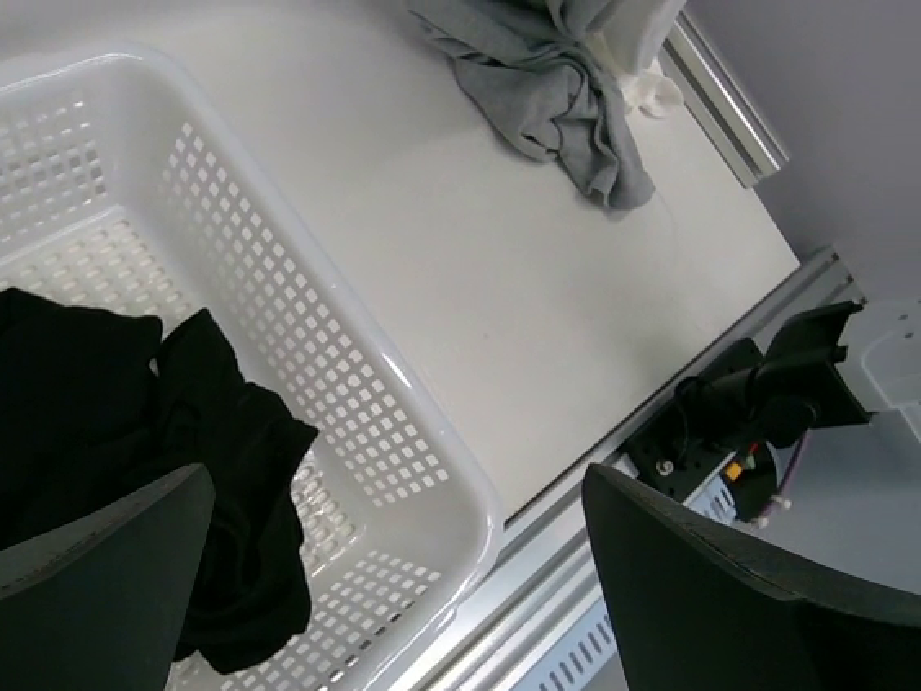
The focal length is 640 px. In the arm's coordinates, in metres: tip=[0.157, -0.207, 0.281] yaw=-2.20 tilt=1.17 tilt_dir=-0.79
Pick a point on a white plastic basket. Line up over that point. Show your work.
White plastic basket: at (77, 178)
Where the gripper would land: (256, 528)
Error right in the picture ≈ -0.113 m
Error up in the picture ≈ 0.201 m
Picture right, in the arm's axes = (cos(yaw), sin(yaw)) = (cos(-2.20), sin(-2.20)) = (-0.589, -0.808)
Picture up, in the arm's axes = (-sin(yaw), cos(yaw)) = (0.808, -0.589)
Move = error right × picture right + error up × picture up = -0.113 × (-0.589, -0.808) + 0.201 × (0.808, -0.589) = (0.229, -0.027) m
New position = tip + move = (0.157, -0.207) + (0.229, -0.027) = (0.386, -0.234) m
Length of the move = √(0.229² + (-0.027)²) = 0.231 m
Lined up already (within 0.02 m)? 0.231 ≥ 0.02, so no
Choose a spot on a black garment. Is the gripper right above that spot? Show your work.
Black garment: at (26, 412)
Where the gripper would land: (256, 528)
Error right in the picture ≈ -0.114 m
Error up in the picture ≈ 0.052 m
Picture right, in the arm's axes = (cos(yaw), sin(yaw)) = (cos(-2.20), sin(-2.20)) = (-0.589, -0.808)
Picture up, in the arm's axes = (-sin(yaw), cos(yaw)) = (0.808, -0.589)
Move = error right × picture right + error up × picture up = -0.114 × (-0.589, -0.808) + 0.052 × (0.808, -0.589) = (0.109, 0.061) m
New position = tip + move = (0.157, -0.207) + (0.109, 0.061) = (0.266, -0.146) m
Length of the move = √(0.109² + 0.061²) = 0.125 m
Lined up (within 0.02 m)? 0.125 ≥ 0.02, so no
